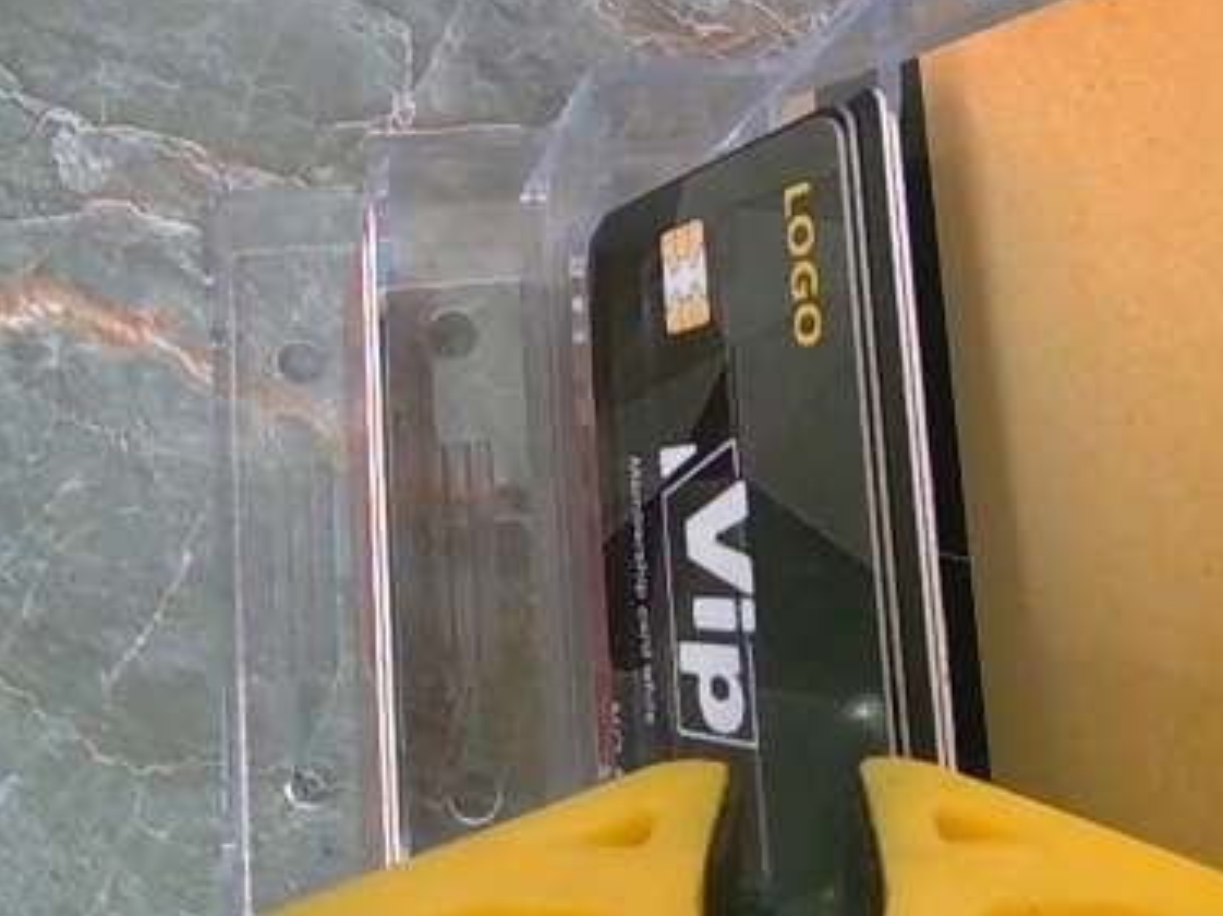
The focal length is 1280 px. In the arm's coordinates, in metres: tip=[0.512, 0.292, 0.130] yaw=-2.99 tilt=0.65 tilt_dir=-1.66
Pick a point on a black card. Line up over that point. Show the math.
Black card: at (753, 511)
Where the gripper would land: (771, 786)
Offset right in the image ≈ 0.000 m
Offset up in the image ≈ 0.023 m
Image right, in the arm's axes = (cos(yaw), sin(yaw)) = (cos(-2.99), sin(-2.99)) = (-0.989, -0.151)
Image up, in the arm's axes = (-sin(yaw), cos(yaw)) = (0.151, -0.989)
Move = offset right × image right + offset up × image up = 0.000 × (-0.989, -0.151) + 0.023 × (0.151, -0.989) = (0.003, -0.023) m
Goal = tip + move = (0.512, 0.292) + (0.003, -0.023) = (0.515, 0.269) m
Distance to move = √(0.003² + (-0.023)²) = 0.023 m
Lined up before the move (within 0.02 m)? 0.023 ≥ 0.02, so no
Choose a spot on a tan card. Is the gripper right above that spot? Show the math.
Tan card: at (1126, 449)
Where the gripper would land: (771, 786)
Offset right in the image ≈ 0.023 m
Offset up in the image ≈ 0.027 m
Image right, in the arm's axes = (cos(yaw), sin(yaw)) = (cos(-2.99), sin(-2.99)) = (-0.989, -0.151)
Image up, in the arm's axes = (-sin(yaw), cos(yaw)) = (0.151, -0.989)
Move = offset right × image right + offset up × image up = 0.023 × (-0.989, -0.151) + 0.027 × (0.151, -0.989) = (-0.019, -0.030) m
Goal = tip + move = (0.512, 0.292) + (-0.019, -0.030) = (0.493, 0.262) m
Distance to move = √((-0.019)² + (-0.030)²) = 0.036 m
Lined up (within 0.02 m)? 0.036 ≥ 0.02, so no
